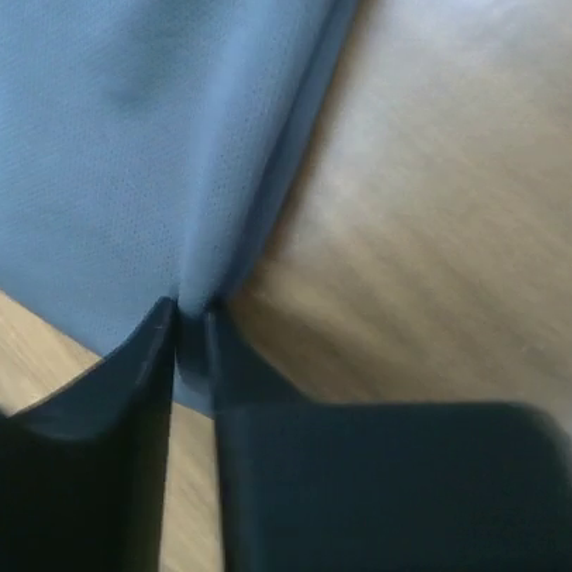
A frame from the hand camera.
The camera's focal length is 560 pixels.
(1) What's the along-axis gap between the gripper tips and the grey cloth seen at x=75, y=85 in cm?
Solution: 5.5
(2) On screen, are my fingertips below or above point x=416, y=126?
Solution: Below
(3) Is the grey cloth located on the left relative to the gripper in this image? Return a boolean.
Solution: True
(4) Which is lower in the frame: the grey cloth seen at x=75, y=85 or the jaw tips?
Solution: The jaw tips
